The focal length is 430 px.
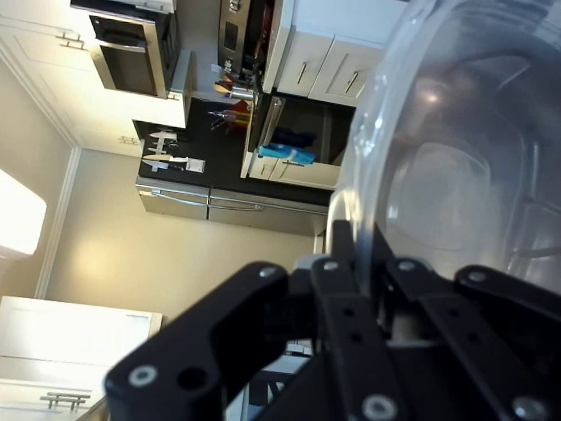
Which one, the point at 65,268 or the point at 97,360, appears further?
the point at 65,268

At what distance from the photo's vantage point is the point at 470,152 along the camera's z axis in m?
0.20

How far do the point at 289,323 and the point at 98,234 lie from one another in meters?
4.29

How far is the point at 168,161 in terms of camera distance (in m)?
3.80

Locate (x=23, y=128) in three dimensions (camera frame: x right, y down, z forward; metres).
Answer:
(-1.884, -0.599, 3.132)

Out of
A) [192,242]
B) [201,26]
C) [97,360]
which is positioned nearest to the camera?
[201,26]

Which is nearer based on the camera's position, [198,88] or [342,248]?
[342,248]

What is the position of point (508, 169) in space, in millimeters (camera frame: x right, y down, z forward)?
(103, -19, 195)

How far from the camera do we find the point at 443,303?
102 millimetres

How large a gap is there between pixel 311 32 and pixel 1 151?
2297mm

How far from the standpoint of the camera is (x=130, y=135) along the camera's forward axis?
11.944 feet

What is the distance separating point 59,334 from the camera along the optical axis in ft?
9.92

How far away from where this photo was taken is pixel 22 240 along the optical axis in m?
3.04

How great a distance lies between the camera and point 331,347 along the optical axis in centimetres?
8.9

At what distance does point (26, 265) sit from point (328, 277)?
3.93 meters

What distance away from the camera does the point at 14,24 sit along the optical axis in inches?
101.37

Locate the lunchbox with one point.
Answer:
(543,151)
